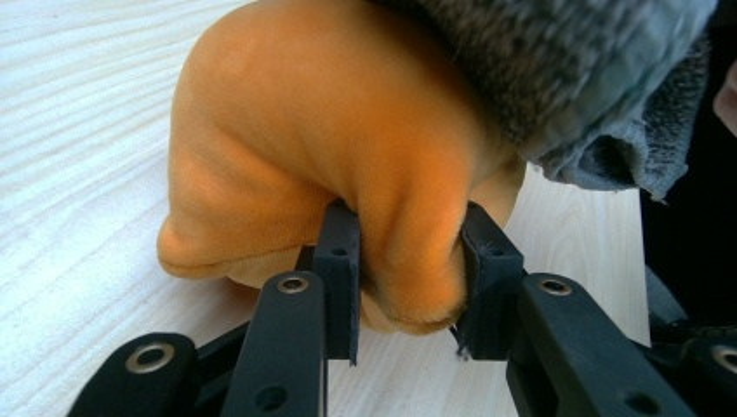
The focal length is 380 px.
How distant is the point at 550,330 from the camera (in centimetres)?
5.8

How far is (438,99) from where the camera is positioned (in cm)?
7.7

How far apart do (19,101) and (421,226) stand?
7.59 inches

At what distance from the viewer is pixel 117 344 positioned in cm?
12.5

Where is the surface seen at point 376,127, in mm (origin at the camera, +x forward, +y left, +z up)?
(77, -2, 16)

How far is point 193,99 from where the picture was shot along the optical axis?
0.089 m

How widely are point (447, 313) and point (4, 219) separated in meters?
0.158

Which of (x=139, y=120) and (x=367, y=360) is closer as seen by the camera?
(x=367, y=360)

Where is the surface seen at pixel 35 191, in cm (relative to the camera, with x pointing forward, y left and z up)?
(14.5, 12.9, 0.6)

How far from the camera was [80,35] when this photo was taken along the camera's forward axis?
0.203m

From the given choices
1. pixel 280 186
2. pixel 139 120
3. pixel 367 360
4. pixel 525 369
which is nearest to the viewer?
pixel 525 369

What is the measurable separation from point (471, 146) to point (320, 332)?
4.8cm

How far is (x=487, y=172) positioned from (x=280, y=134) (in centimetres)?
5.1

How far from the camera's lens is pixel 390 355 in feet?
0.529

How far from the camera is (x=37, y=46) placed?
187 mm

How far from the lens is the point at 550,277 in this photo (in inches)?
2.87

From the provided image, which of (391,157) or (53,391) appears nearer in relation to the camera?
(391,157)

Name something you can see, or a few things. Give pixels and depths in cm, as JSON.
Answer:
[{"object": "plush", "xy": [346, 131], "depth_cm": 7.8}, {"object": "cloth", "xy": [564, 79], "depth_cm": 7.3}]
